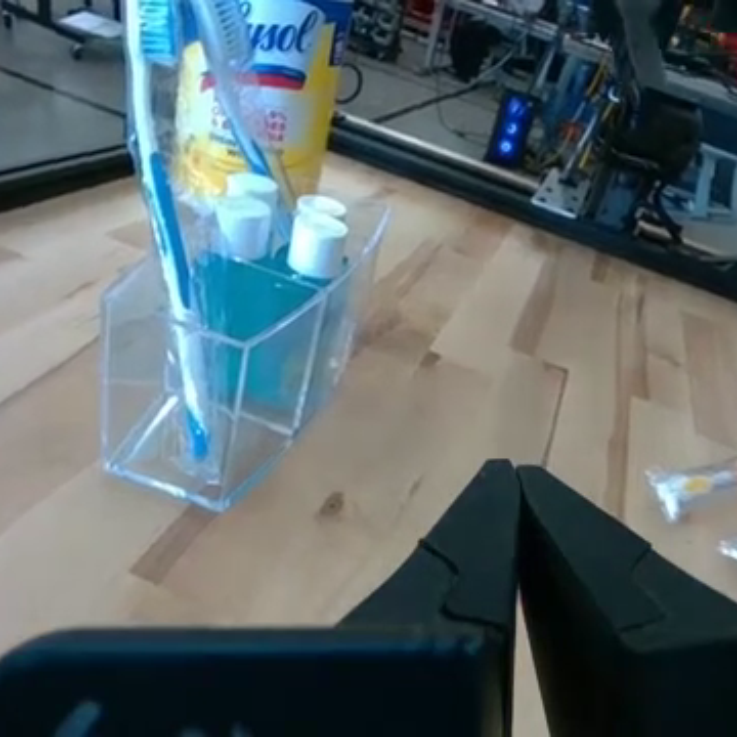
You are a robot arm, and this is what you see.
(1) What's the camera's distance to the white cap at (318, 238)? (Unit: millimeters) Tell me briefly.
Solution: Close to 274 mm.
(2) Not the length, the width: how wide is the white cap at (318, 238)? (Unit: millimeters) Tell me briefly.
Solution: Roughly 21 mm.
